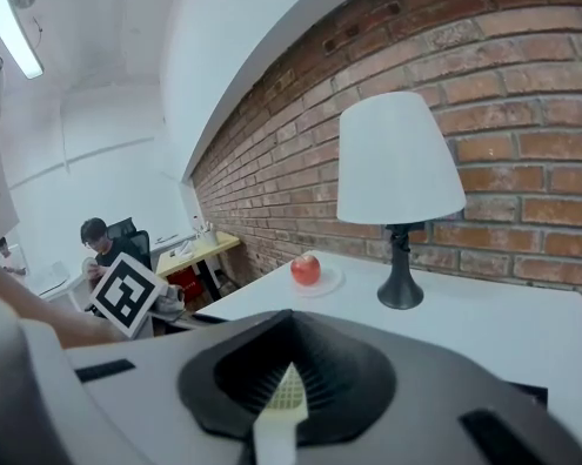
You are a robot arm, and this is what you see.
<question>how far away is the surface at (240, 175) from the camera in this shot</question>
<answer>0.952 m</answer>
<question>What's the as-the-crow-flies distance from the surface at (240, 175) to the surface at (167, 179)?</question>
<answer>1.636 m</answer>
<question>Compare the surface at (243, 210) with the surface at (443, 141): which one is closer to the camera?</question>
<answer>the surface at (443, 141)</answer>
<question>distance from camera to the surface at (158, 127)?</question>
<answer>1.779 m</answer>
